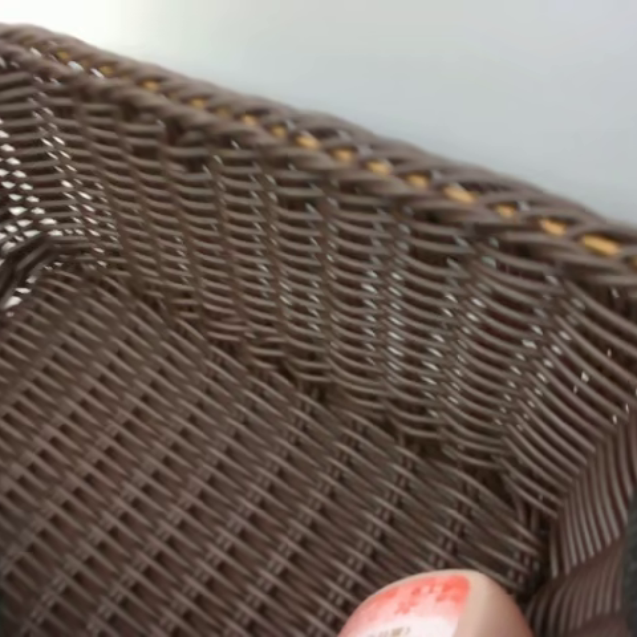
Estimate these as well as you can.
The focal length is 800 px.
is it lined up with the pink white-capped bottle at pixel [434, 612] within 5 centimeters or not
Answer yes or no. no
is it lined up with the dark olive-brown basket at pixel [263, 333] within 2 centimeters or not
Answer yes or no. no
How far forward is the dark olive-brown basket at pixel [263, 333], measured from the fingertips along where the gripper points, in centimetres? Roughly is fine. 16
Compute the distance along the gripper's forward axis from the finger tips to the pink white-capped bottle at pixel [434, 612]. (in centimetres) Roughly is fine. 5
